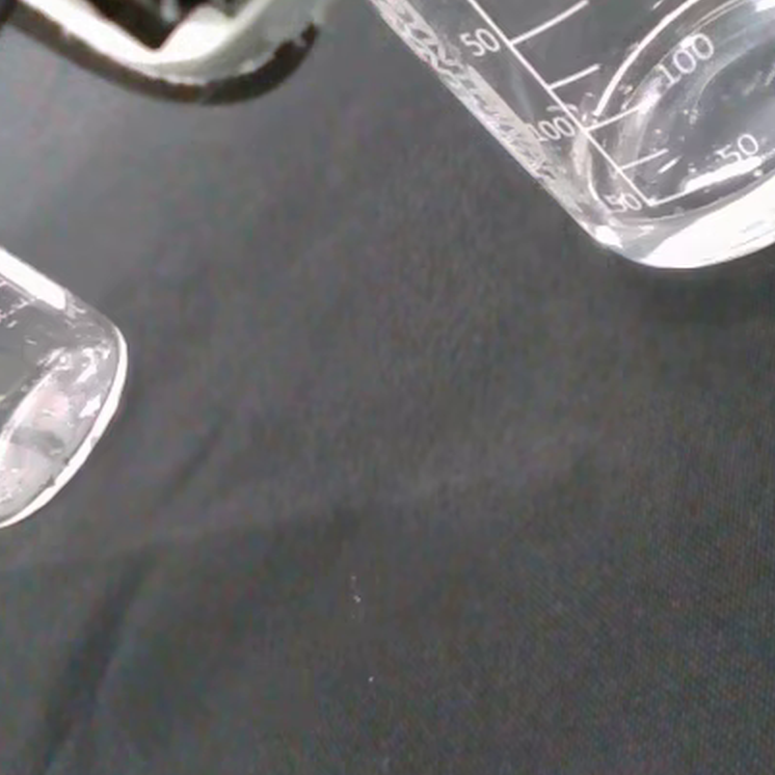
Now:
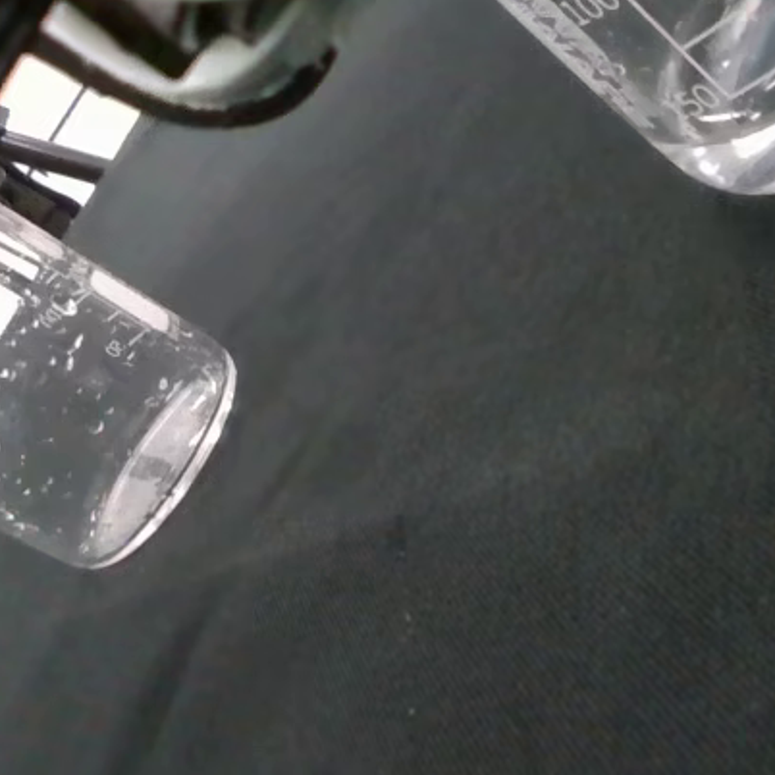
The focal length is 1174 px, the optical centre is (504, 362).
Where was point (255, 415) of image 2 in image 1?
[153, 394]
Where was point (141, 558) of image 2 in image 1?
[42, 523]
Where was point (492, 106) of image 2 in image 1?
[388, 121]
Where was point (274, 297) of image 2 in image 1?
[161, 273]
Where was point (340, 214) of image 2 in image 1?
[227, 199]
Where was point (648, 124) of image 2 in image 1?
[576, 207]
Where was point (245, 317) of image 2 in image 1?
[128, 288]
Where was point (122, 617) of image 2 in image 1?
[32, 579]
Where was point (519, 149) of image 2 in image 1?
[421, 172]
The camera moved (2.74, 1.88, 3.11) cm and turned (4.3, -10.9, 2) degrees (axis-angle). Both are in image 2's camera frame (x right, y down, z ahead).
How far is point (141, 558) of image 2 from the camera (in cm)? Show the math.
Same point in image 1: (42, 523)
Lens distortion: small
With the camera's turn undone = (42, 523) rotated by (-4.3, 10.9, -2) degrees = (287, 615)
Shift in x = 287 - 141 = 146 px
Pixels from centre = 287 - 504 = -217 px
Depth = (focal length * move right - pixels from centre * move ahead) / shift = (1174 * 2.74 - (-217) * 3.11) / 146 = (3216.76 - (-674.87)) / 146 = 3891.63 / 146 = 26.7 cm
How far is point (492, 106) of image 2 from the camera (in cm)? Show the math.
Same point in image 1: (388, 121)
Lens distortion: small
With the camera's turn undone = (388, 121) rotated by (-4.3, 10.9, -2) degrees = (605, 212)
Shift in x = 605 - 492 = 113 px
Pixels from centre = 605 - 504 = 101 px
Depth = (focal length * move right - pixels from centre * move ahead) / shift = (1174 * 2.74 - 101 * 3.11) / 113 = (3216.76 - 314.11) / 113 = 2902.65 / 113 = 25.7 cm
